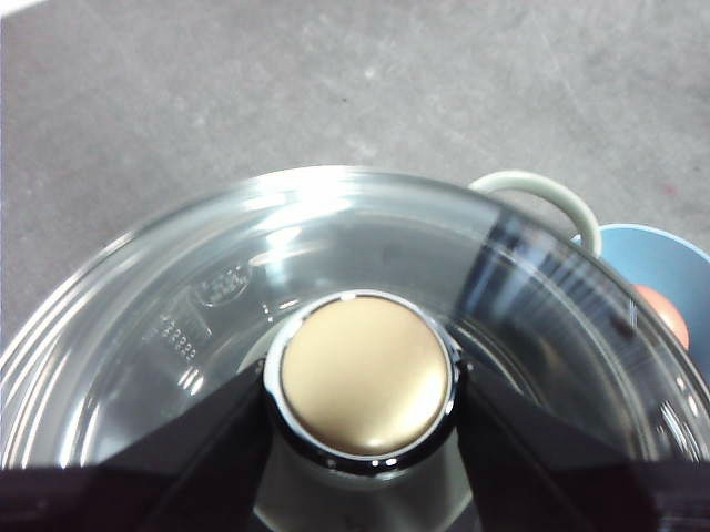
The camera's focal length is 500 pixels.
What's the depth to the plate seen at column 655, row 251?

0.317 metres

How far into the scene is the surface at column 159, row 31, counting from the camera?

0.473 metres

How long would a straight line from the surface at column 373, row 469 to the plate seen at column 655, row 251 be?

0.290 metres

Calculate the distance from the surface at column 138, row 329 to the surface at column 101, row 261.

0.031 metres

